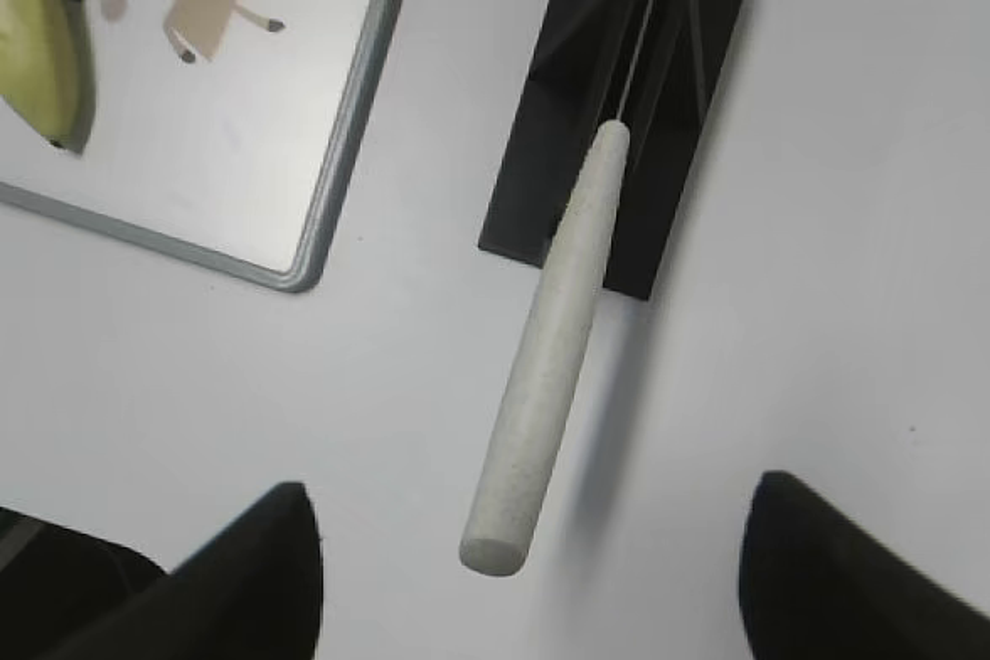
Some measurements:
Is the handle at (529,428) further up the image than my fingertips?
yes
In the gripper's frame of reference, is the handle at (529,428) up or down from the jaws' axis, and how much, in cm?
2.9 down
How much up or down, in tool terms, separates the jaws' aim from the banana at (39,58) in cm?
5.1 up
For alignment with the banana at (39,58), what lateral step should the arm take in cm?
18.4 left
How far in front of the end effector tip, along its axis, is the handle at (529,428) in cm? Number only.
9.1
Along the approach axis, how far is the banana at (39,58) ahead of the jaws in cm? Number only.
24.4
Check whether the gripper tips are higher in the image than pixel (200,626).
yes
